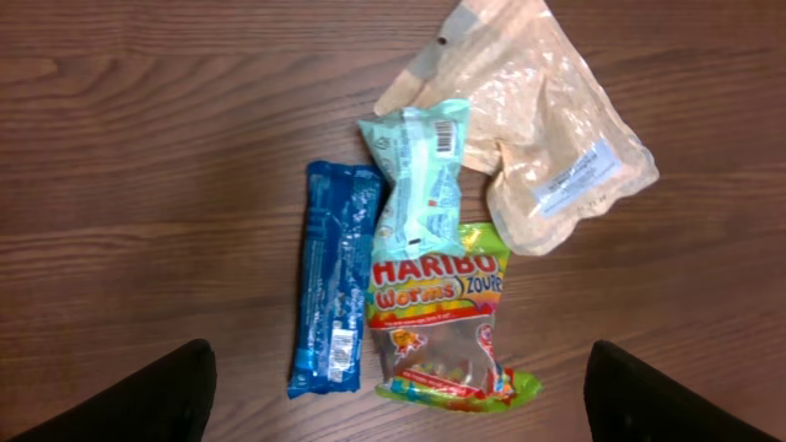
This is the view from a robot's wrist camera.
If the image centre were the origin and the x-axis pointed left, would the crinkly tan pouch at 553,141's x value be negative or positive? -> Negative.
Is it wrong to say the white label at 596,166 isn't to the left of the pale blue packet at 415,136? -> No.
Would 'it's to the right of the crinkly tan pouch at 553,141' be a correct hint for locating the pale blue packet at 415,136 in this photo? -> No.
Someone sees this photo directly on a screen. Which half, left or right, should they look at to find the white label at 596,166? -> Right.
